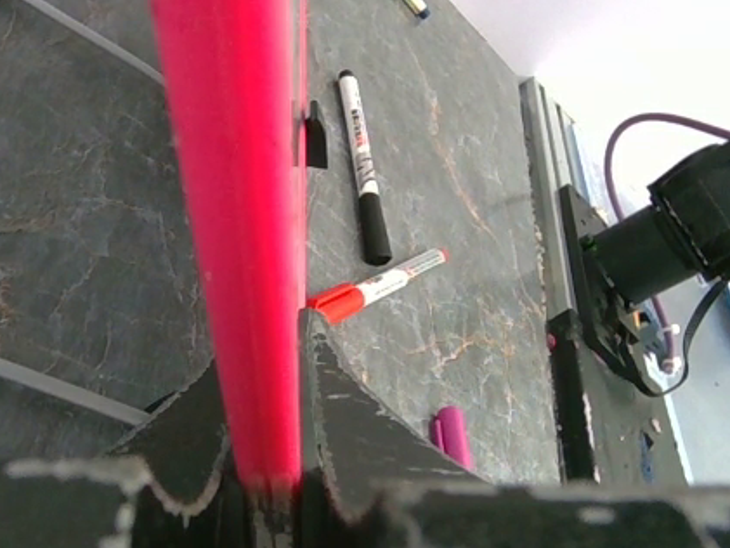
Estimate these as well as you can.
**please estimate depth for the surface at (x=156, y=510)
No need to be exact. Use a full sentence.**
The surface at (x=156, y=510) has a depth from the camera of 40 mm.

**please estimate depth for the surface at (x=652, y=231)
No need to be exact. Use a full sentence.**
The surface at (x=652, y=231) has a depth from the camera of 570 mm.

**please estimate depth for the surface at (x=625, y=339)
No need to be exact. Use a full sentence.**
The surface at (x=625, y=339) has a depth from the camera of 560 mm.

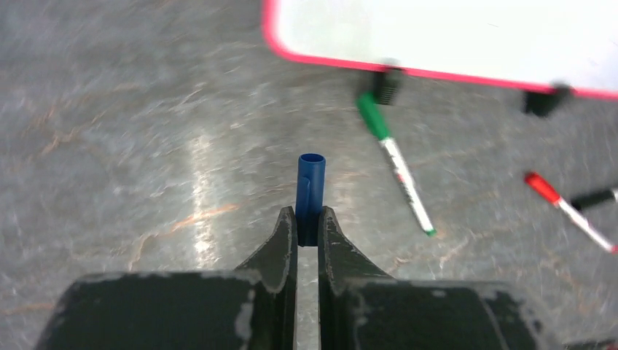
**please estimate depth for the surface at (x=203, y=48)
No need to be exact. Use a full sentence.**
The surface at (x=203, y=48) has a depth from the camera of 232 mm.

**please estimate depth for the surface at (x=572, y=84)
No need to be exact. Use a full sentence.**
The surface at (x=572, y=84) has a depth from the camera of 264 mm.

**please estimate depth for the surface at (x=63, y=267)
No need to be exact. Use a full sentence.**
The surface at (x=63, y=267) has a depth from the camera of 239 mm.

